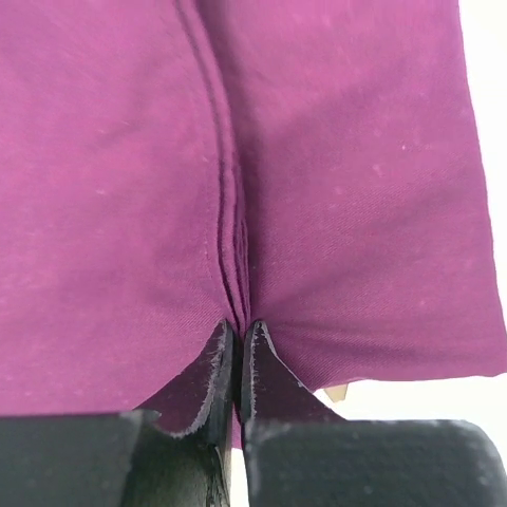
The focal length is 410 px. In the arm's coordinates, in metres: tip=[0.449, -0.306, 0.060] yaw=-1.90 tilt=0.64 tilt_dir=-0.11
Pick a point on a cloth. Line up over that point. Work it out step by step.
Cloth: pixel (151, 171)
Where the gripper would land: (254, 308)
Gap right in the image ≈ -0.042 m
Gap up in the image ≈ 0.053 m
Image right, in the arm's axes = (cos(yaw), sin(yaw)) = (cos(-1.90), sin(-1.90)) = (-0.323, -0.946)
Image up, in the arm's axes = (-sin(yaw), cos(yaw)) = (0.946, -0.323)
Move = gap right · image right + gap up · image up = -0.042 · (-0.323, -0.946) + 0.053 · (0.946, -0.323) = (0.064, 0.023) m
Goal = tip + move = (0.449, -0.306) + (0.064, 0.023) = (0.513, -0.283) m
Distance to move = √(0.064² + 0.023²) = 0.068 m
Lined up already (within 0.02 m)? 0.068 ≥ 0.02, so no
